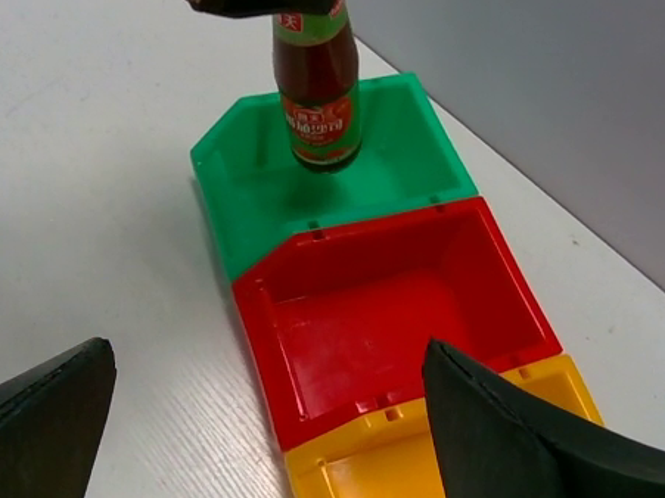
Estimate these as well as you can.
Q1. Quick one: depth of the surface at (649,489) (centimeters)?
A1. It's roughly 5.9 centimeters from the lens.

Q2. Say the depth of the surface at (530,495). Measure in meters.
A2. I'd say 0.085 meters.

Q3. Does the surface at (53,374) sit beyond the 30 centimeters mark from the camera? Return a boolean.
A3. False

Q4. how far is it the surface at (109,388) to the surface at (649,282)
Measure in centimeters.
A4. They're about 48.3 centimeters apart.

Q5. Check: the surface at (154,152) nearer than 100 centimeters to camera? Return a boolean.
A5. True

